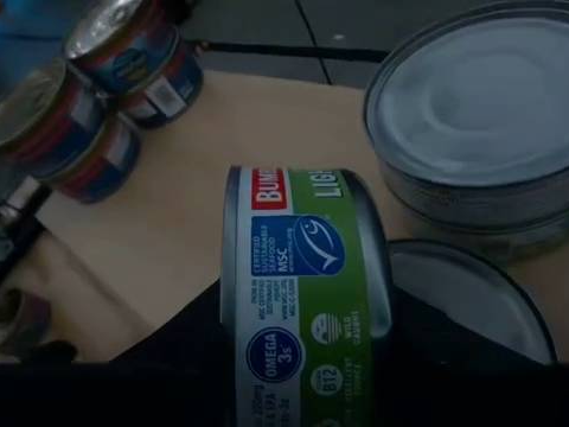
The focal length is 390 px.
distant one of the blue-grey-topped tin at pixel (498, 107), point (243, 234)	The blue-grey-topped tin at pixel (498, 107)
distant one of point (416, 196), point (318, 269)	Point (416, 196)
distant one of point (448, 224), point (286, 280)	Point (448, 224)
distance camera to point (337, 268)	0.076 m
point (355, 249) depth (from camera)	0.079 m
